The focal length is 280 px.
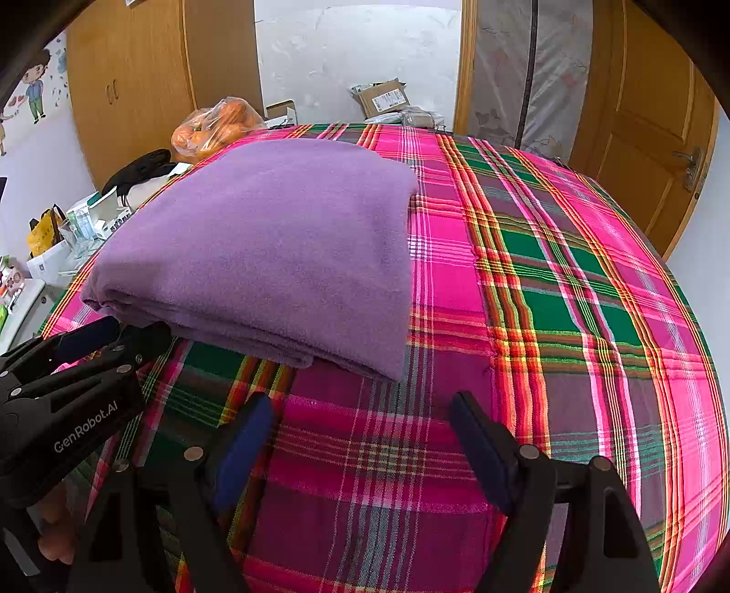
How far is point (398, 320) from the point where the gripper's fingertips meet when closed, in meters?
0.040

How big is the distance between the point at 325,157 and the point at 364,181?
5.5 centimetres

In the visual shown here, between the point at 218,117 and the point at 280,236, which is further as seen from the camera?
the point at 218,117

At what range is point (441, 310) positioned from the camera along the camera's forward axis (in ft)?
0.510

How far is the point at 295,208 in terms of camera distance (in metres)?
0.160

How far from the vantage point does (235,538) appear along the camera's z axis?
0.265ft

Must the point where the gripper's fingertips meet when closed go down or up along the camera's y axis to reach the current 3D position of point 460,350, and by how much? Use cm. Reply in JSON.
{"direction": "up", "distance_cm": 2.1}

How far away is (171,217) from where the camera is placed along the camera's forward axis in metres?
0.152

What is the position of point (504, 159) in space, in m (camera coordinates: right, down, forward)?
(0.229, -0.260, 0.353)

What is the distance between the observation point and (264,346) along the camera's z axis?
0.421 feet

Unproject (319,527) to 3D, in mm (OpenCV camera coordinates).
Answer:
(-17, 81, 88)

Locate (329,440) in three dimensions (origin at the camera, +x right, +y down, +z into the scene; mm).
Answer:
(-14, 51, 111)

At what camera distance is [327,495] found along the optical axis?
0.096m

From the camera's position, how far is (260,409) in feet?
0.320

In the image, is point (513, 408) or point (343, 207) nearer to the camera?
point (513, 408)

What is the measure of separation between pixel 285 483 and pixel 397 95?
4.219 feet

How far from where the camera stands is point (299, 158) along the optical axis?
204 millimetres

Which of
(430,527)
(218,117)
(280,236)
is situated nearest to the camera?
(430,527)

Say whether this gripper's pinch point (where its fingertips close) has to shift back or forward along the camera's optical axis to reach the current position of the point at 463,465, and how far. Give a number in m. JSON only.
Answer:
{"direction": "back", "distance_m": 0.027}

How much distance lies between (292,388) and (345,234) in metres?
0.089

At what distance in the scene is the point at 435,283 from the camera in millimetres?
168

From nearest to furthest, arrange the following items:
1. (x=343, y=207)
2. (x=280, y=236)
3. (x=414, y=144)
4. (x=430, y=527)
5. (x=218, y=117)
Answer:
1. (x=430, y=527)
2. (x=280, y=236)
3. (x=343, y=207)
4. (x=414, y=144)
5. (x=218, y=117)

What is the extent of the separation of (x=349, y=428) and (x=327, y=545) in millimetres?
53

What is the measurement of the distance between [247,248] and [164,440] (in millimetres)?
108

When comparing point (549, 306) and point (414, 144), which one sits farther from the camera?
point (414, 144)

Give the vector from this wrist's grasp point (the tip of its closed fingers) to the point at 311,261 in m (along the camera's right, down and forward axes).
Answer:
(-0.025, -0.065, 0.003)

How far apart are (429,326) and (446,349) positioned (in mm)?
17
